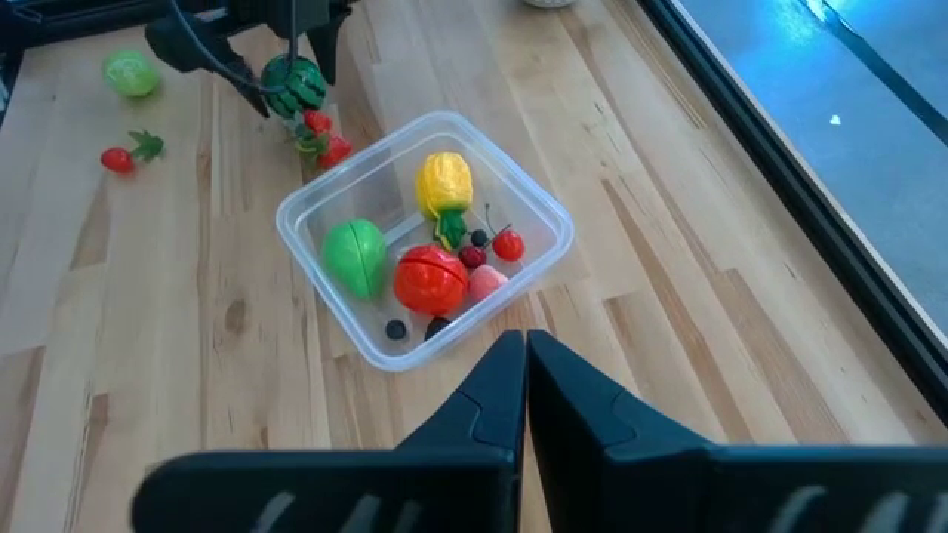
Given the tupperware located at [363, 190] and the red tomato located at [430, 271], the object that is smaller in reality is the red tomato.
Left/right direction to push the green ball located at [129, 74] to the striped green melon located at [304, 95]: right.
Toward the green ball located at [129, 74], the green round fruit located at [353, 245] needs a camera-frame move of 10.3 inches left, 7.1 inches up and 4.7 inches forward.
Left/right direction to push the green ball located at [129, 74] to the red tomato located at [430, 271]: right.
Vertical direction in the photo, the tupperware located at [363, 190] to the red tomato located at [430, 271]: down.
